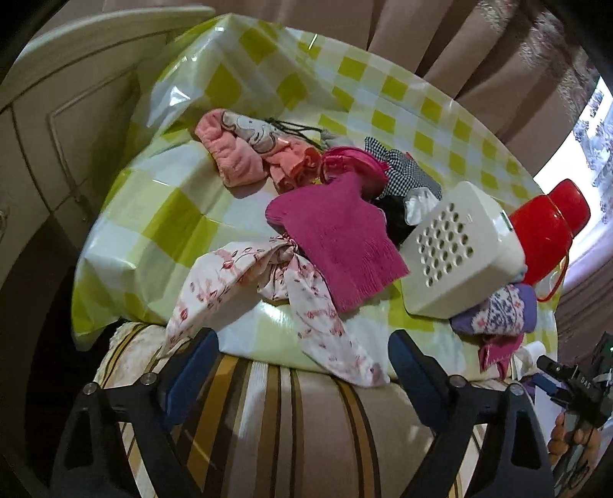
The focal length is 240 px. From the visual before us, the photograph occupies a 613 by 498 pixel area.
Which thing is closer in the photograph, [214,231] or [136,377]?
[136,377]

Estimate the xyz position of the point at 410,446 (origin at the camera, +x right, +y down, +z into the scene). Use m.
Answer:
(0.067, 0.113, 0.102)

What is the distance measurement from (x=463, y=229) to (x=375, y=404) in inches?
5.93

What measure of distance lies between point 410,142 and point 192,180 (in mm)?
464

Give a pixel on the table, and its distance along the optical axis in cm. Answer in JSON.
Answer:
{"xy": [184, 215], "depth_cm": 18.0}

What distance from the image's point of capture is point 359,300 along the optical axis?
0.18 metres

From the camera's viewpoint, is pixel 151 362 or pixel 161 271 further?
pixel 161 271

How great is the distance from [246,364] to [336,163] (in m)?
0.20

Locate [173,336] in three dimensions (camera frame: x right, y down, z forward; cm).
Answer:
(-7.6, 4.3, 12.0)

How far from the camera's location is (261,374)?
0.468 feet

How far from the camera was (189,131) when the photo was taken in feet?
0.68

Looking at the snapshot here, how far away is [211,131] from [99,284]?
0.601ft

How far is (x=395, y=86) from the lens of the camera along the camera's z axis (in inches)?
16.22

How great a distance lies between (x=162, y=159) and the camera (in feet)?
0.59

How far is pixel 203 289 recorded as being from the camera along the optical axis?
0.441 feet

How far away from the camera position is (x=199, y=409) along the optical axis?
0.322ft

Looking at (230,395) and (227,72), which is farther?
(227,72)

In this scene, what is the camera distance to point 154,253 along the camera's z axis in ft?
0.49
